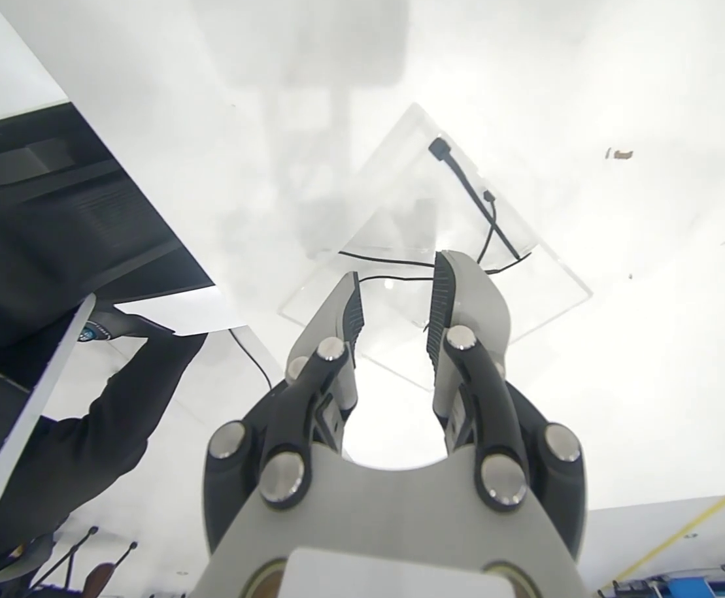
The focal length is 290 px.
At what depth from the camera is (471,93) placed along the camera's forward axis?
3.97 inches

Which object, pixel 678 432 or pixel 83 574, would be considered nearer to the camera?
pixel 678 432

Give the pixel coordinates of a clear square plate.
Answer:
(543, 276)

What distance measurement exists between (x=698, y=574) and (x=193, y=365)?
232.98 inches

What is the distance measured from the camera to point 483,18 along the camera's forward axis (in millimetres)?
86

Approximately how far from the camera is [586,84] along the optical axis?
0.310ft

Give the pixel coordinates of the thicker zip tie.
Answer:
(470,189)

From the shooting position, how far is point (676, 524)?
2.47 metres

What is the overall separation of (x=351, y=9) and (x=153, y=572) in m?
5.40

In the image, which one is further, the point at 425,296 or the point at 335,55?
the point at 425,296

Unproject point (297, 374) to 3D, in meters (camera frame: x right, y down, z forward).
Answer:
(-0.017, 0.020, 0.086)

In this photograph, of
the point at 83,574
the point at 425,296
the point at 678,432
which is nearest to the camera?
the point at 425,296

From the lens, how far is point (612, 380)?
0.701 ft

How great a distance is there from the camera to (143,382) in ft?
2.64

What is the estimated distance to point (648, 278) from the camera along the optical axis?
0.15m

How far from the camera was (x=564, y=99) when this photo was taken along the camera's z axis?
0.10m

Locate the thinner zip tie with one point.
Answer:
(387, 261)

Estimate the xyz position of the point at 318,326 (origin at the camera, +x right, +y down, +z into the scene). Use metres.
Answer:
(-0.014, 0.008, 0.100)

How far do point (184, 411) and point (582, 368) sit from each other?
1.77m

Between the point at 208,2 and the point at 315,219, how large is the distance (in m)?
0.08
